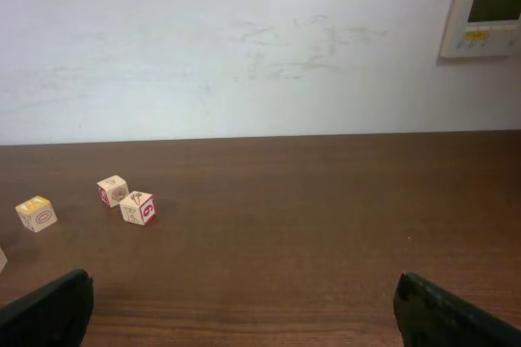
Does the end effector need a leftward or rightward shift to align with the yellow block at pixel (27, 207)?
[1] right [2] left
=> 2
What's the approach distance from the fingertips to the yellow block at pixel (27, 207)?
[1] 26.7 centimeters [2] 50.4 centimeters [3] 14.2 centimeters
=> 1
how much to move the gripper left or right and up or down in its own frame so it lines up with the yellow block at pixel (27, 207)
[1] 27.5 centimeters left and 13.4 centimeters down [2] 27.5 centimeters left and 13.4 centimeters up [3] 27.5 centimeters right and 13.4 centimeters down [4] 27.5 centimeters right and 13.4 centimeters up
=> 1
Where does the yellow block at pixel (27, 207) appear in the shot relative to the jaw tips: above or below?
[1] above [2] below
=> 1
